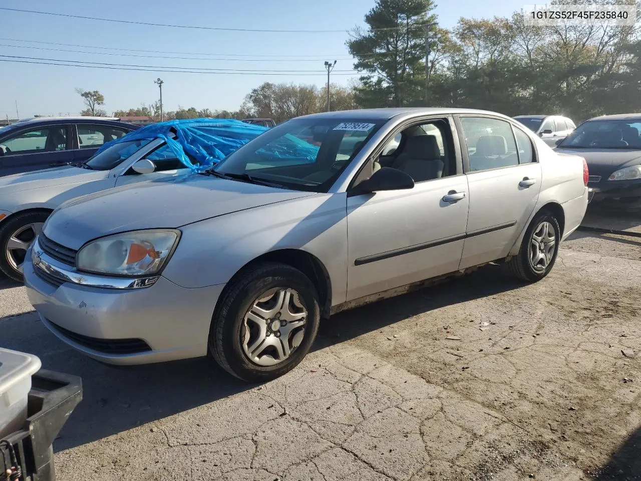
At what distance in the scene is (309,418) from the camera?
9.50 feet

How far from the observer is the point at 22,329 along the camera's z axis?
4160 mm

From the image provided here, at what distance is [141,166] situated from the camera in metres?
5.57

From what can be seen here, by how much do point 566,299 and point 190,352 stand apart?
11.3ft

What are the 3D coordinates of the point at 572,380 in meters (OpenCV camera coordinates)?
(1.57, 0.87, 3.31)

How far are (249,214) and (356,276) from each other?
90 cm

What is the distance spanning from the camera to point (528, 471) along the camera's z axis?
96.6 inches

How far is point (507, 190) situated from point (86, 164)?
16.1ft

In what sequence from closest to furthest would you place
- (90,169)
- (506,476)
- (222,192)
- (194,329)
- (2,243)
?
(506,476) → (194,329) → (222,192) → (2,243) → (90,169)

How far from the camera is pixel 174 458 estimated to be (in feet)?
8.46

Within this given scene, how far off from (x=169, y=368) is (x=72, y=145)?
18.3 ft

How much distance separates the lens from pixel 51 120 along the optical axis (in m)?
7.58

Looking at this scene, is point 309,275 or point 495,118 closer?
point 309,275

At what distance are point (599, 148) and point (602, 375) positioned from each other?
23.0 feet

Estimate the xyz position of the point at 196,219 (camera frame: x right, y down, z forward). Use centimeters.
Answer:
(-71, -12, 303)

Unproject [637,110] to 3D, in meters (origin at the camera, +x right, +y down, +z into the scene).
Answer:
(19.33, -7.93, 32.31)

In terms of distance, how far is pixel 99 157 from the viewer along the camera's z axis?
657 centimetres

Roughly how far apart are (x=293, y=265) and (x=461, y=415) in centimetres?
135

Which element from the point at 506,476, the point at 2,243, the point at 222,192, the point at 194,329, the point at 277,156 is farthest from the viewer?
the point at 2,243

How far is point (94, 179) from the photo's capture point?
19.5ft

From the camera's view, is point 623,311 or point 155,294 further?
point 623,311

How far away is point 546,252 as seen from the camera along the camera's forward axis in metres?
5.14

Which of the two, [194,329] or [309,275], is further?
[309,275]
